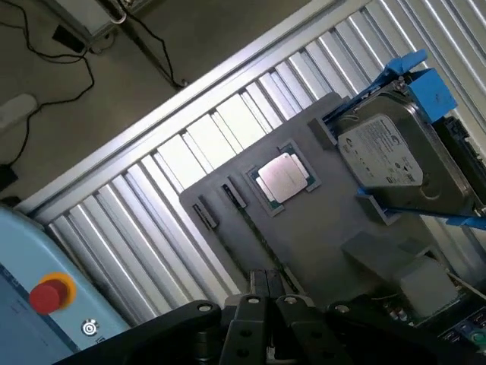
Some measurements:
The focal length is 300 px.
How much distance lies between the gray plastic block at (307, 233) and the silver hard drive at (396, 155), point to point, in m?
Approximately 0.134 m.
